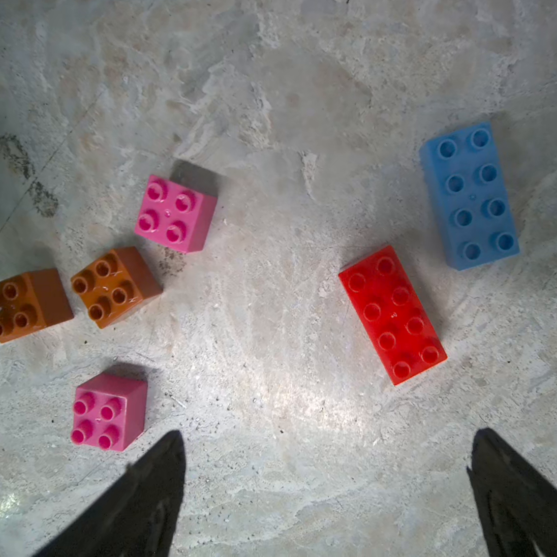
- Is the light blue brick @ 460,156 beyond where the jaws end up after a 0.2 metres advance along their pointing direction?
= No.
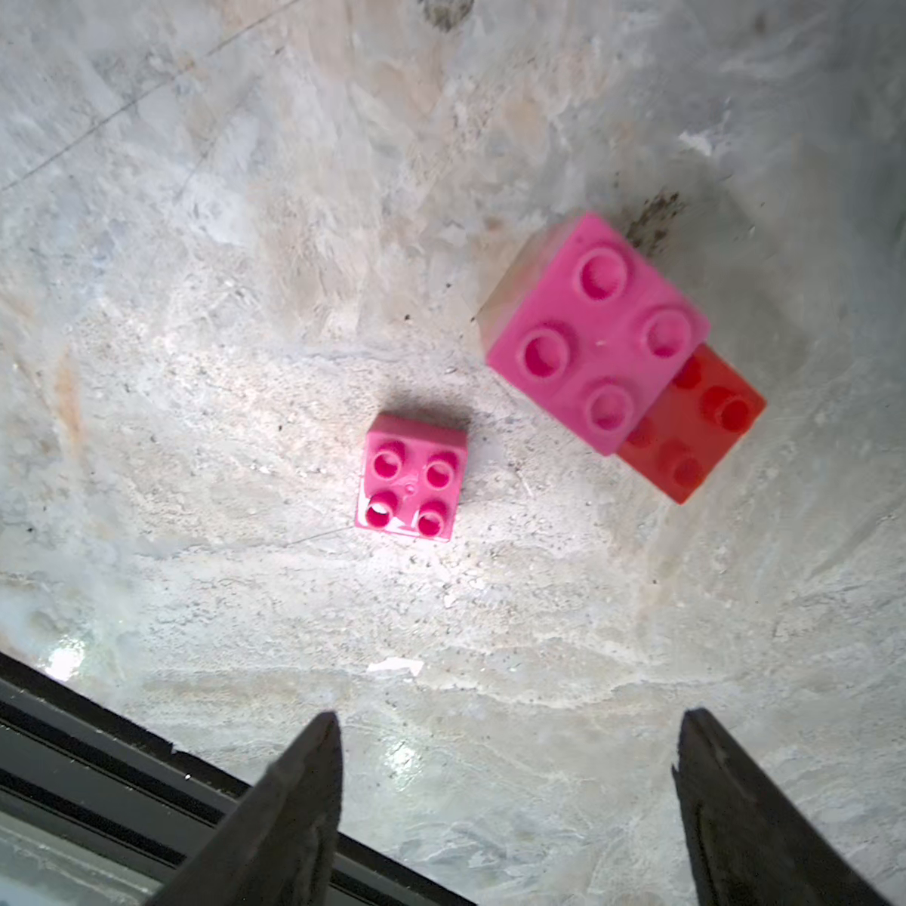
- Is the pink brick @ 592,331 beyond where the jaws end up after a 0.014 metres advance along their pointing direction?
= Yes.
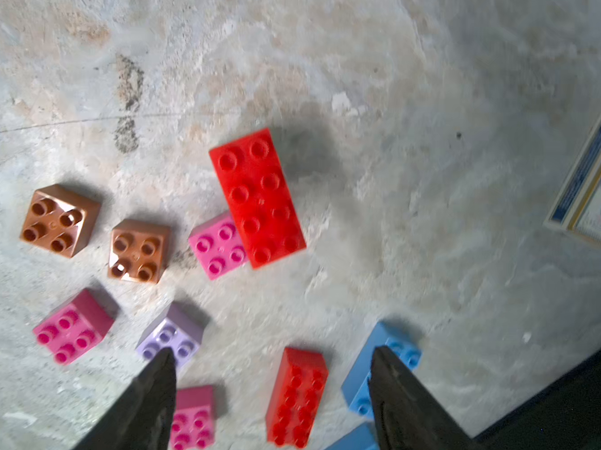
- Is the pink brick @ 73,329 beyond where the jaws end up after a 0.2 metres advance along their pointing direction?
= No.
